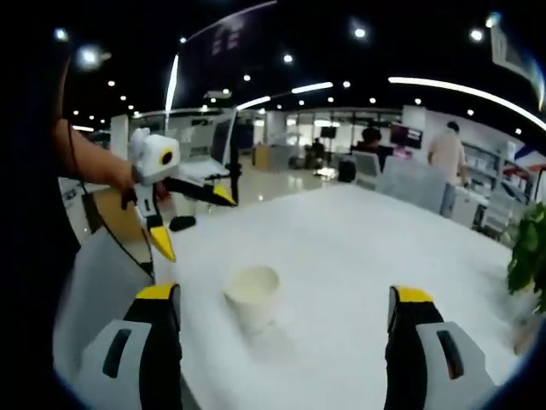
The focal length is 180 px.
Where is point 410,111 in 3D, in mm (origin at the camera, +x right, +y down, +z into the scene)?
(3528, -2619, 3462)

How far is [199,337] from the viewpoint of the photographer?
0.673 ft

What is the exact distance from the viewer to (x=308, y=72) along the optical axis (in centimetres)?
338.7

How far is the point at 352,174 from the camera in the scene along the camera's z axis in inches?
159.46

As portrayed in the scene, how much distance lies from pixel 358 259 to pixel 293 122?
20.992ft

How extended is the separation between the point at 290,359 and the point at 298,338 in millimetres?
40

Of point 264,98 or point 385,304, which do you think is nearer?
point 385,304

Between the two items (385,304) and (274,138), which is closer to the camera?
(385,304)

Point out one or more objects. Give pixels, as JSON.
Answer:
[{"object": "plant", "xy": [529, 256]}]

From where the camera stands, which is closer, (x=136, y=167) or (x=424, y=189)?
(x=136, y=167)

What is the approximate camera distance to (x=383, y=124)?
181.32 inches

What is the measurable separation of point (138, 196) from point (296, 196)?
2.378 feet

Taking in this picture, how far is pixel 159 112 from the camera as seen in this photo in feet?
16.05

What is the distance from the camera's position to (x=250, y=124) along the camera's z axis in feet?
18.83

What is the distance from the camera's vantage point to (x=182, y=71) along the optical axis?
9.321 ft

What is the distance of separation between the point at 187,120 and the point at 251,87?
2834 mm

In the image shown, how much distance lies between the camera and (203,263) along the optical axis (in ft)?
1.25

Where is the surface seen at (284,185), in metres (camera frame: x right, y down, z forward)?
(0.071, -0.493, 4.094)
